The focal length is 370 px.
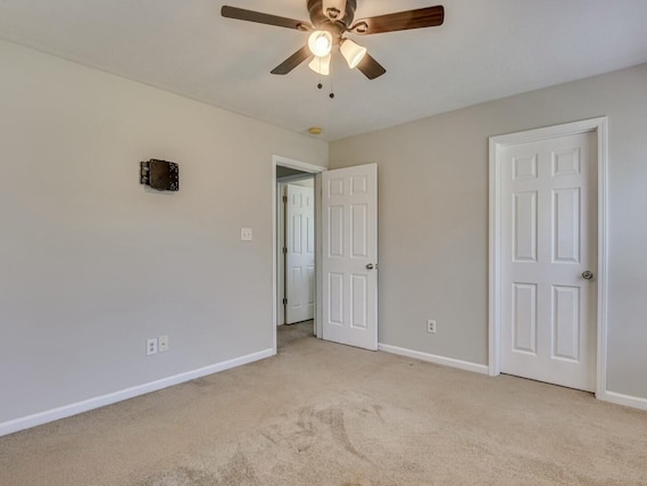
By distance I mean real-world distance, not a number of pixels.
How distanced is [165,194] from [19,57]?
3.84ft

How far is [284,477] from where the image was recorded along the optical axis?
1.78m

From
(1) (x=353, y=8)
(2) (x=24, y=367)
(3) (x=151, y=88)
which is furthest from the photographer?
(3) (x=151, y=88)

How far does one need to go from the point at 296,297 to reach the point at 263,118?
2.58 meters

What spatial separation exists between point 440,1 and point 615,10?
929 millimetres

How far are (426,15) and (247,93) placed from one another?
1.73m

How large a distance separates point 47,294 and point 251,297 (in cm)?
161

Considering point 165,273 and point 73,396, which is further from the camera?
point 165,273

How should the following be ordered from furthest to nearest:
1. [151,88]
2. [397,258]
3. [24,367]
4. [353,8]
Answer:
[397,258]
[151,88]
[24,367]
[353,8]

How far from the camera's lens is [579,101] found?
2.74m

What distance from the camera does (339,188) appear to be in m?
4.12

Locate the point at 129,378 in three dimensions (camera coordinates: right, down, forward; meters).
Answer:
(-1.42, 0.99, 2.68)

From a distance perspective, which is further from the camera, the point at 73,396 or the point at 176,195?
the point at 176,195

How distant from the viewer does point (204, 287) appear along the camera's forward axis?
3.14 meters

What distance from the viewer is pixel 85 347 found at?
247 cm

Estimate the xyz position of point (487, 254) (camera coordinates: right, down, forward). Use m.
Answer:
(1.41, 0.10, 3.19)

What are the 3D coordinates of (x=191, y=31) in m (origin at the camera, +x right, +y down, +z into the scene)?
(-0.76, -1.21, 2.10)

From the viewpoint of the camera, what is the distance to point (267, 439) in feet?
6.91

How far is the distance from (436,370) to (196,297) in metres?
2.18

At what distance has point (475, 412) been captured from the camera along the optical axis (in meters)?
2.46

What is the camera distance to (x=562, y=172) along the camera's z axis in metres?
2.87

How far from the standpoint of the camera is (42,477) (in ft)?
5.86
